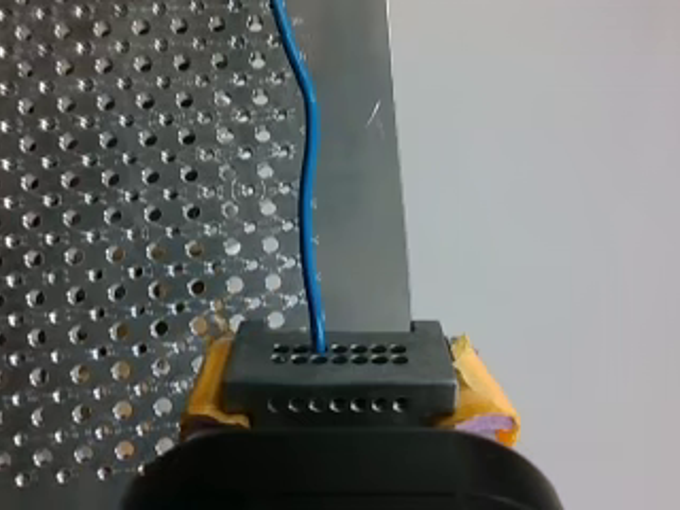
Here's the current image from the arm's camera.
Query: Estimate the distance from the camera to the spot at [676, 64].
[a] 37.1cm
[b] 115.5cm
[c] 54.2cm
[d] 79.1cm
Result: [a] 37.1cm
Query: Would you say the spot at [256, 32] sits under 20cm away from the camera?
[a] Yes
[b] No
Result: [b] No
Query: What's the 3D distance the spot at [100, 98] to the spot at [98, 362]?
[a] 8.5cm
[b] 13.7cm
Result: [b] 13.7cm
